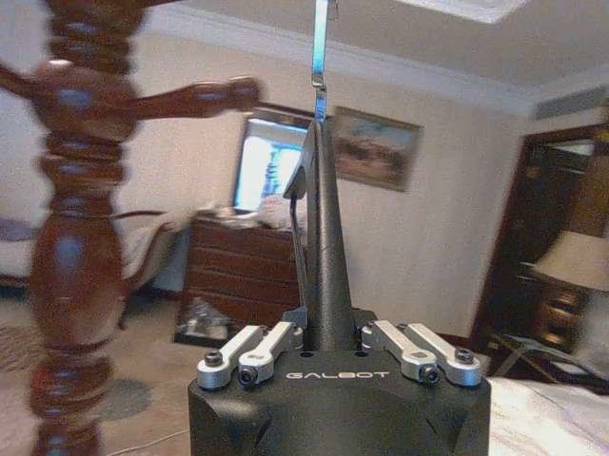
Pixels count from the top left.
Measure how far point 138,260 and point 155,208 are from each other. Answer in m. The actual distance between point 138,260 and point 155,208 is close to 0.80 m.
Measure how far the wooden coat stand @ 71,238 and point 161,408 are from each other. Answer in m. The actual distance between the wooden coat stand @ 71,238 and point 161,408 is close to 1.98 m.
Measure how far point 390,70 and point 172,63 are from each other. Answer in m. The actual distance between point 390,70 and point 172,63 is close to 1.88 m.
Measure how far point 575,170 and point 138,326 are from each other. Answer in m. The actual distance between point 575,170 and point 138,326 is close to 3.74 m.
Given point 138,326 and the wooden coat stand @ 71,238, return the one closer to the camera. Checking point 138,326 against the wooden coat stand @ 71,238, the one with less depth is the wooden coat stand @ 71,238.
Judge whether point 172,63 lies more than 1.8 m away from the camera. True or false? true
